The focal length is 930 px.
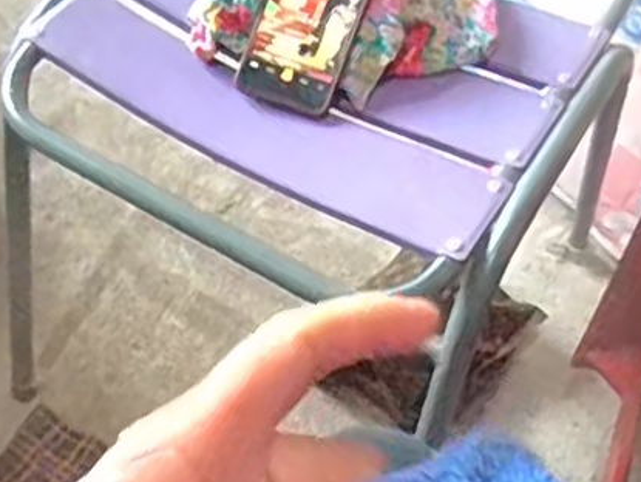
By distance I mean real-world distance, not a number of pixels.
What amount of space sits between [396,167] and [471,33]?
0.136 m

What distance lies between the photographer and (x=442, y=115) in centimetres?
69.7

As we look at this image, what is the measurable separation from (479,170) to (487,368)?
1.335 feet

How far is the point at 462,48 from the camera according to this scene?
72.1cm

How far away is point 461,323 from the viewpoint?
0.632 meters

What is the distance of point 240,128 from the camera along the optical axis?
2.328ft

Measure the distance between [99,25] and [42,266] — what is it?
0.440 meters

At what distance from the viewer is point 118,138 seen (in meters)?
1.243

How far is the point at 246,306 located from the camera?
3.578 ft

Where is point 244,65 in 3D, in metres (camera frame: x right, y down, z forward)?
(-0.058, -0.134, 0.707)

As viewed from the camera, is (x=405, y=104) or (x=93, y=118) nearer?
(x=405, y=104)

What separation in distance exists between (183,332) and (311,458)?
2.733 feet

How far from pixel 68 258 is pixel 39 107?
0.265 metres

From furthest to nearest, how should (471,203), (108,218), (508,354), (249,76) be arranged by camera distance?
1. (108,218)
2. (508,354)
3. (249,76)
4. (471,203)

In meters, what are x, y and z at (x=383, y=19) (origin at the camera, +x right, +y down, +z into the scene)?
(0.048, -0.168, 0.700)

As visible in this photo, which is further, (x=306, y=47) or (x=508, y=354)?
(x=508, y=354)

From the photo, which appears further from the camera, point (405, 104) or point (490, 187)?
point (405, 104)

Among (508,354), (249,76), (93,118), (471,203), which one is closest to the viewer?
(471,203)

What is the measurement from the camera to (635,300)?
29.13 inches

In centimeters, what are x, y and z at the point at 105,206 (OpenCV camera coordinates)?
(-26.7, -4.3, 115.1)

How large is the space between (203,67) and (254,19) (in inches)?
2.33

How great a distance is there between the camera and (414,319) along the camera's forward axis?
0.836 ft

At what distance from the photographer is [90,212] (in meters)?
1.149
